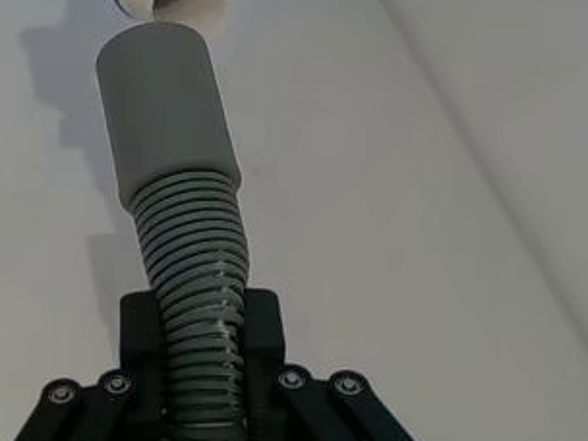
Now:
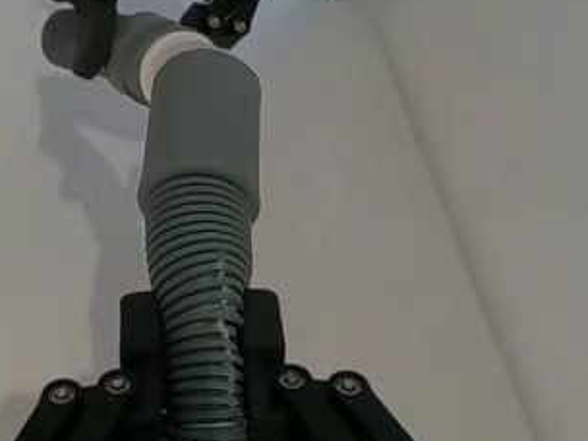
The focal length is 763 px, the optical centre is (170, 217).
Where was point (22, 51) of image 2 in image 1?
[1, 7]
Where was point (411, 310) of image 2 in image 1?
[435, 226]
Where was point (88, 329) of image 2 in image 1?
[109, 271]
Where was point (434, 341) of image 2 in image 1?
[463, 254]
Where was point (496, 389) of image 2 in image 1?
[533, 295]
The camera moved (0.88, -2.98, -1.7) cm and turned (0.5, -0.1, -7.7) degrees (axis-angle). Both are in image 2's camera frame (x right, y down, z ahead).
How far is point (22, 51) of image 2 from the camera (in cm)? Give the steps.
Match in image 1: (1, 7)
Lens distortion: small
With the camera's turn undone = (1, 7) rotated by (-0.5, 0.1, 7.7) degrees = (32, -6)
Shift in y = -6 − 51 = -57 px
Pixels from centre = -6 − 217 = -223 px
Depth = (focal length × move down − pixels from centre × move ahead) ÷ shift = (763 × (-2.98) − (-223) × (-1.7)) ÷ (-57) = (-2273.74 − 379.1) ÷ (-57) = -2652.84 ÷ (-57) = 46.5 cm
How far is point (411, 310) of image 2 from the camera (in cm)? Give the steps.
Match in image 1: (435, 226)
Lens distortion: small
With the camera's turn undone = (435, 226) rotated by (-0.5, 0.1, 7.7) degrees = (433, 268)
Shift in y = 268 − 310 = -42 px
Pixels from centre = 268 − 217 = 51 px
Depth = (focal length × move down − pixels from centre × move ahead) ÷ shift = (763 × (-2.98) − 51 × (-1.7)) ÷ (-42) = (-2273.74 − (-86.7)) ÷ (-42) = -2187.04 ÷ (-42) = 52.1 cm
